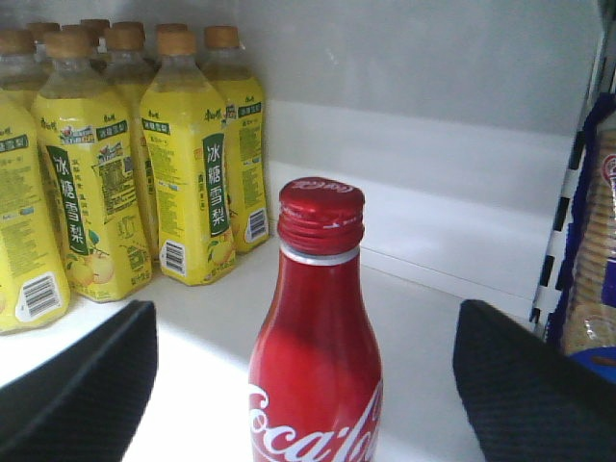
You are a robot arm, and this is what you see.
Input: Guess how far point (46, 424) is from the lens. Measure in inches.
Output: roughly 2.8 in
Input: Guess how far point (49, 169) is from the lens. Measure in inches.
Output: roughly 14.9 in
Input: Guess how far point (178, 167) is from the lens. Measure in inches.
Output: roughly 15.4 in
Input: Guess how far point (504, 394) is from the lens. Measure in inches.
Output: roughly 3.8 in
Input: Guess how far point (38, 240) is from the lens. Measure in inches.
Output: roughly 14.4 in
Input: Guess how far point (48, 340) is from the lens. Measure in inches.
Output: roughly 14.5 in
